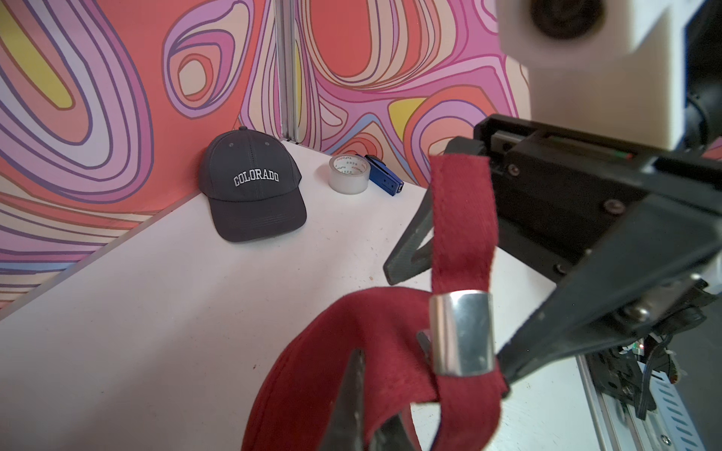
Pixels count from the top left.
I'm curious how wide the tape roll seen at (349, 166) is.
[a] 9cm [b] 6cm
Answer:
[a] 9cm
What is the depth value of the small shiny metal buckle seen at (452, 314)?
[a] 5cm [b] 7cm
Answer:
[b] 7cm
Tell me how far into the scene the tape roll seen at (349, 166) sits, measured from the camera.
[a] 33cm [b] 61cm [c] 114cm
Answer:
[b] 61cm
